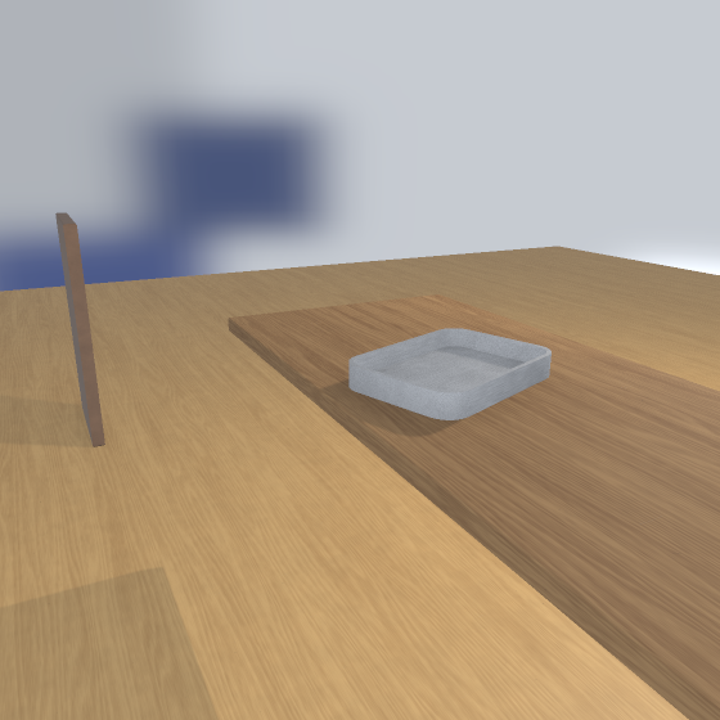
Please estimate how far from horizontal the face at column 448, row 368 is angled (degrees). 0 deg.
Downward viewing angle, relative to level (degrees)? 18 deg.
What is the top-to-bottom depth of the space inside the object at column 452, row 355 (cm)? 3.1 cm.
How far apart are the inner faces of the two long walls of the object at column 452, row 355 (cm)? 19.4 cm.
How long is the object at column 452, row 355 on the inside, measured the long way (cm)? 26.9 cm.
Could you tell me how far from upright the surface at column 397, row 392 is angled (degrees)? 0 deg.
